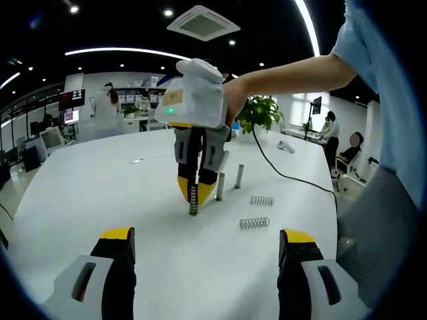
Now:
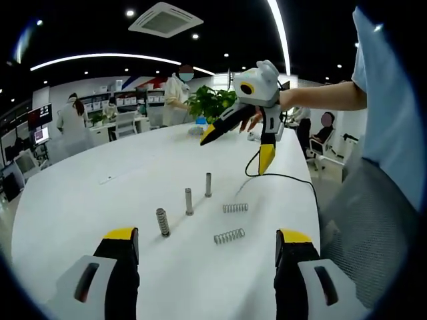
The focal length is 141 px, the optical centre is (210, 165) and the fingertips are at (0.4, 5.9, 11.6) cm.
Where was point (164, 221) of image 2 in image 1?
[195, 198]
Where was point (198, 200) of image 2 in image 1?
[228, 189]
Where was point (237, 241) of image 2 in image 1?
[261, 229]
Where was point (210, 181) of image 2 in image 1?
[241, 173]
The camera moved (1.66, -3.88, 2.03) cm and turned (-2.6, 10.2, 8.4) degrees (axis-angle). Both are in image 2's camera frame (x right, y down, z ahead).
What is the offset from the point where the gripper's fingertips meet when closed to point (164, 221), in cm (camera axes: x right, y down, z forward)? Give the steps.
Match in image 1: (195, 198)
Lens distortion: too large to triangulate
Estimated depth ≈ 19.9 cm
Right of the camera ≈ -7.0 cm
Down from the camera ≈ 8.6 cm
Offset = (right, down, depth) - fingertips = (-7.0, 8.6, 19.9) - (0.4, 5.9, 11.6) = (-7.4, 2.7, 8.3) cm
If I closed now, would that point be between the fingertips? no
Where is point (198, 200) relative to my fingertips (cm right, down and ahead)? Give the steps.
Match in image 1: (228, 189)
Lens distortion: small
Without the rotation = (228, 189) rotated by (2.6, -10.2, -8.4) degrees = (206, 181)
Parallax in y = 181 - 200 = -19 px
Pixels from centre = 181 - 165 = 16 px
Depth = (focal length * move down - pixels from centre * move ahead) / parallax = (141 * (-3.88) - 16 * 2.03) / (-19) = (-547.08 - 32.48) / (-19) = -579.56 / (-19) = 30.5 cm
Right of the camera ≈ -2.5 cm
Down from the camera ≈ 7.7 cm
Offset = (right, down, depth) - fingertips = (-2.5, 7.7, 30.5) - (0.4, 5.9, 11.6) = (-2.9, 1.8, 18.9) cm
If I closed now, would that point be between the fingertips? no
